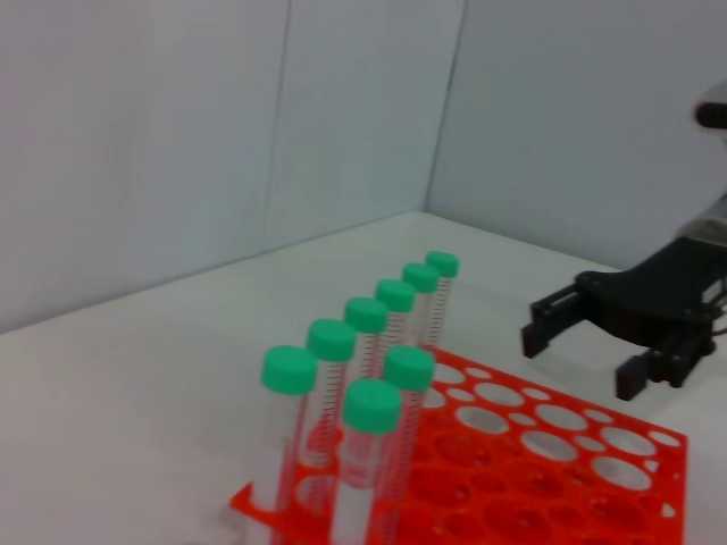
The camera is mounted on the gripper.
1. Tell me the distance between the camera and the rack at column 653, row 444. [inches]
In camera coordinates, the rack at column 653, row 444 has a depth of 14.8 in.
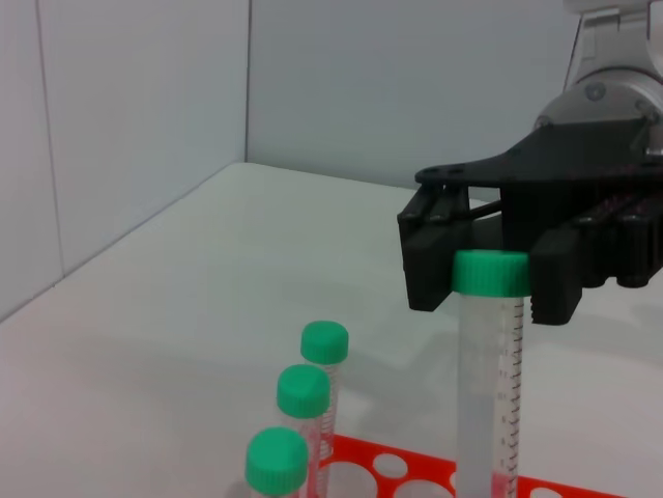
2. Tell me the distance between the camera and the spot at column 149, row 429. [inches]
In camera coordinates, the spot at column 149, row 429 has a depth of 15.0 in.
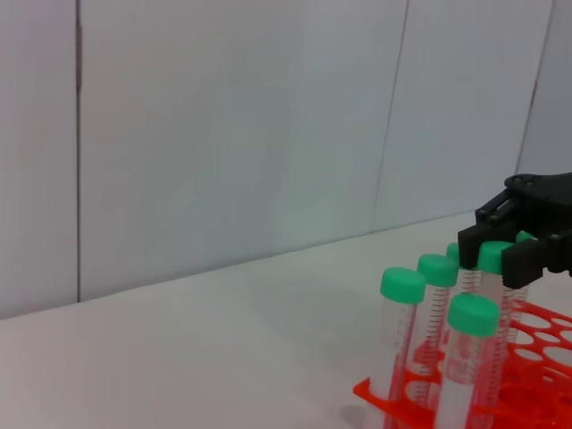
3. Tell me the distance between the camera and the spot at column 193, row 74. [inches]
In camera coordinates, the spot at column 193, row 74 has a depth of 18.6 in.
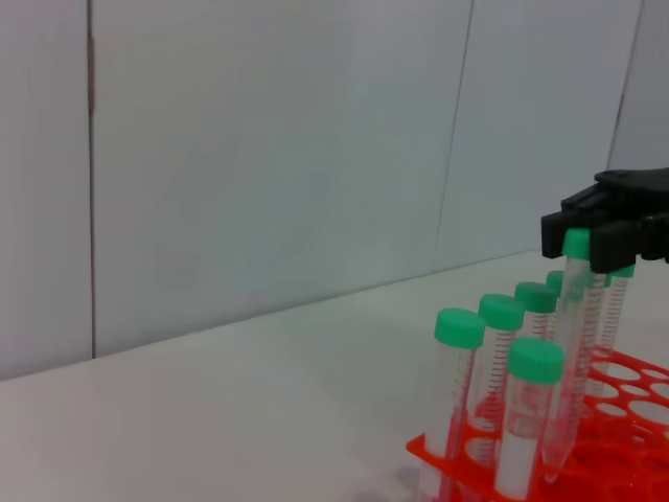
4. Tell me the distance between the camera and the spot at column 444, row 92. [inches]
In camera coordinates, the spot at column 444, row 92 has a depth of 25.6 in.
